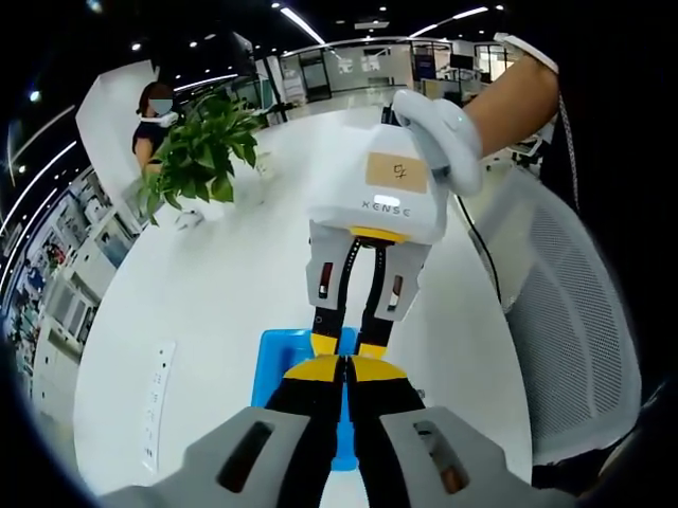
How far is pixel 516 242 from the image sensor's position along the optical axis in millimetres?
299

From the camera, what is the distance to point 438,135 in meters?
0.085

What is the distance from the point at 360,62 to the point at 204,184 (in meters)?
5.753

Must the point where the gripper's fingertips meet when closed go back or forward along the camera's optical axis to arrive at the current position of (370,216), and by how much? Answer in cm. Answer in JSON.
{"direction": "back", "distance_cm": 2.6}

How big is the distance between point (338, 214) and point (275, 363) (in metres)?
0.252

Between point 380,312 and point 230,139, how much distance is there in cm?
51.6

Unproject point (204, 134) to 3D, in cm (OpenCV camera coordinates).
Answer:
(-31.0, -26.8, 37.8)

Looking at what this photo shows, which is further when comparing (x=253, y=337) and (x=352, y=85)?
(x=352, y=85)

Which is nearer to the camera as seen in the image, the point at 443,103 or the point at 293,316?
the point at 443,103

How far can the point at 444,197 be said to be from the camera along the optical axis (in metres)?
0.107

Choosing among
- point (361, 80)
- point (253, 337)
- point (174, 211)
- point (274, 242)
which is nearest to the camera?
point (253, 337)

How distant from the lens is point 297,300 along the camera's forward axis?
0.352m

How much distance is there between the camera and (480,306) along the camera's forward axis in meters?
0.282

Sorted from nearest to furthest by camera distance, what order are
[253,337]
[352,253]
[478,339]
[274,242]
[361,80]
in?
1. [352,253]
2. [478,339]
3. [253,337]
4. [274,242]
5. [361,80]

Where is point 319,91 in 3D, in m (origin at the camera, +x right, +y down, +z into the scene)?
(-0.609, -4.155, 4.573)

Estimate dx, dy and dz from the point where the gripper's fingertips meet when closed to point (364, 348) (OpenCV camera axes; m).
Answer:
(0.013, 0.013, 0.043)

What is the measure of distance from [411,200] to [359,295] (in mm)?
266

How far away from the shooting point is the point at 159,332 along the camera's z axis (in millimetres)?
338

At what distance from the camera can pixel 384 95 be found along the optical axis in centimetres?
416.9

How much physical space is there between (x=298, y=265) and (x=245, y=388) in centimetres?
23.5

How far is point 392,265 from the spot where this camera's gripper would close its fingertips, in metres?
0.071

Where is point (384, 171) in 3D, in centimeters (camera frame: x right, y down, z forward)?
(1.7, -3.4, 8.7)

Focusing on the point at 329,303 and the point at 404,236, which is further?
the point at 329,303

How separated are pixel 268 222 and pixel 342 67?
18.843ft

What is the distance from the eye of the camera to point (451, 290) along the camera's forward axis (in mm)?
312

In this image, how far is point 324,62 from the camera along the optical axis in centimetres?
397.1

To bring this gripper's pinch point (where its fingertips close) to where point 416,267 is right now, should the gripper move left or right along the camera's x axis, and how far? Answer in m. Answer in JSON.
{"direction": "right", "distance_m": 0.048}
